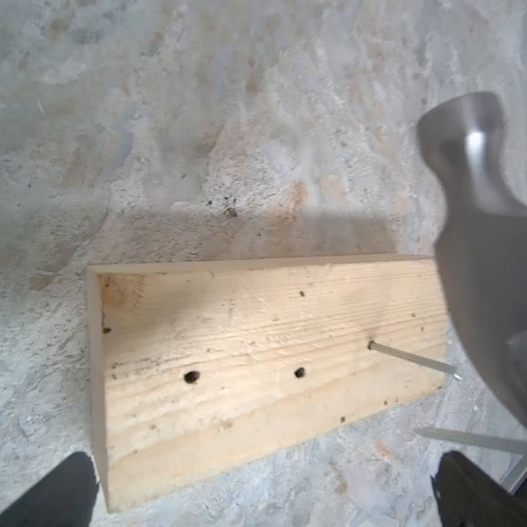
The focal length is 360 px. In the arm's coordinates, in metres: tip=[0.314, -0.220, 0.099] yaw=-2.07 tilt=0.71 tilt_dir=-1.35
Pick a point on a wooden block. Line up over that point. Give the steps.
Wooden block: pixel (241, 356)
Where the gripper would land: (199, 401)
Gap right in the picture ≈ 0.017 m
Gap up in the picture ≈ 0.014 m
Picture right, in the arm's axes = (cos(yaw), sin(yaw)) = (cos(-2.07), sin(-2.07)) = (-0.479, -0.878)
Picture up, in the arm's axes = (-sin(yaw), cos(yaw)) = (0.878, -0.479)
Move = gap right * picture right + gap up * picture up = 0.017 * (-0.479, -0.878) + 0.014 * (0.878, -0.479) = (0.004, -0.022) m
Target = tip + move = (0.314, -0.220) + (0.004, -0.022) = (0.318, -0.242) m
Distance to move = sqrt(0.004^2 + (-0.022)^2) = 0.022 m
Lined up to begin with (within 0.02 m)? 0.022 >= 0.02, so no
